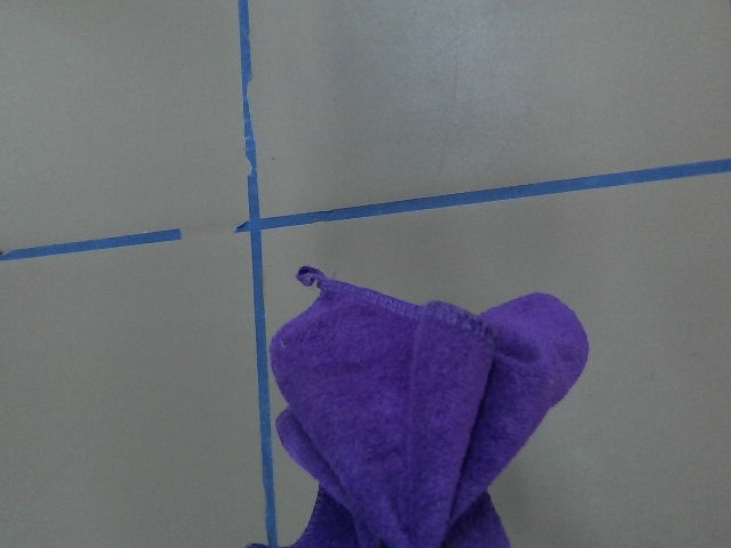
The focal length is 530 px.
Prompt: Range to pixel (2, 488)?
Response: Approx. 19.5 inches.

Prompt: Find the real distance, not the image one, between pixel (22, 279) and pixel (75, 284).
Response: Approx. 2.4 inches.

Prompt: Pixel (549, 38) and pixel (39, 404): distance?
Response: Approx. 21.8 inches.

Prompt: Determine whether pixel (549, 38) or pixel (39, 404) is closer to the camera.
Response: Pixel (549, 38).

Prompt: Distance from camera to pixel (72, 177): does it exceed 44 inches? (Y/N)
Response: N.

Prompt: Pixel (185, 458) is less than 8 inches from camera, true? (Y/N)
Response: N.

